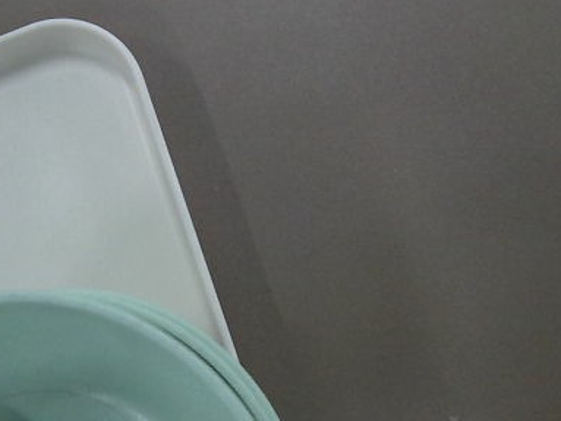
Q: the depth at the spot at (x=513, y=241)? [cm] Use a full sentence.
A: The distance from the camera to the spot at (x=513, y=241) is 24.4cm.
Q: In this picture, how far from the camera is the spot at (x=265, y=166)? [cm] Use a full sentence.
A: Measured from the camera, the spot at (x=265, y=166) is 25.3cm away.
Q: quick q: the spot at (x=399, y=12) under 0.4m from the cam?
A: yes
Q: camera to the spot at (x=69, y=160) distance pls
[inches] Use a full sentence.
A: Looking through the camera, the spot at (x=69, y=160) is about 10.1in away.
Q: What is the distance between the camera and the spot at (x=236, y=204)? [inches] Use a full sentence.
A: In camera coordinates, the spot at (x=236, y=204) has a depth of 9.9in.
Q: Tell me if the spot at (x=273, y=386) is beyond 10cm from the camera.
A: yes
